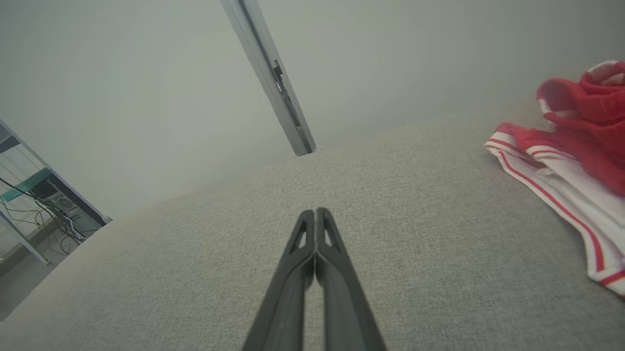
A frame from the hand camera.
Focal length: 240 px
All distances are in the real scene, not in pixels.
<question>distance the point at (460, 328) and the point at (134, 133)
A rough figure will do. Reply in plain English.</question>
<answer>My estimate is 38 in.</answer>
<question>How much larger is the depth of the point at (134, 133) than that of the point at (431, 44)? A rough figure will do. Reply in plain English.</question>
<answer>That's about 9 in.</answer>
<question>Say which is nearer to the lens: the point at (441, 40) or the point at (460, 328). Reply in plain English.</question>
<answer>Going with the point at (460, 328).</answer>
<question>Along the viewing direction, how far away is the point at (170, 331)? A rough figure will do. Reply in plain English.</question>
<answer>Close to 9 in.</answer>
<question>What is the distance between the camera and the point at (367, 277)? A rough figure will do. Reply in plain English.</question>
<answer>Approximately 7 in.</answer>
